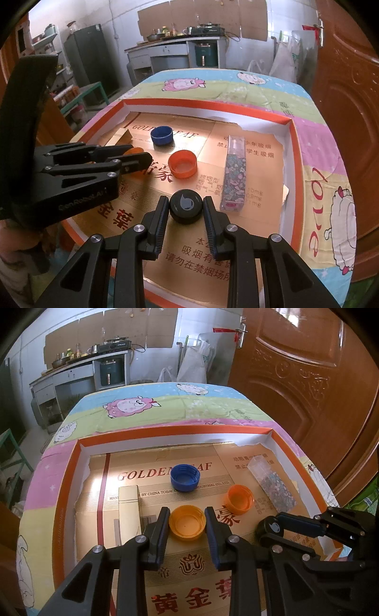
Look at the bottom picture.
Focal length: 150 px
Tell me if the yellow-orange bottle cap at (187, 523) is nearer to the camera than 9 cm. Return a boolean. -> false
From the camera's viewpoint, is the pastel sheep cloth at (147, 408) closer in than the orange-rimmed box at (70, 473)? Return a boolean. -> false
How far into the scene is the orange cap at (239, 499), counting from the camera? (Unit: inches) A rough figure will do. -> 6 in
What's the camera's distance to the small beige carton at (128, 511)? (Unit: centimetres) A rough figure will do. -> 11 cm
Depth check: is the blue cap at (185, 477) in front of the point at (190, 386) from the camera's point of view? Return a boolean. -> true
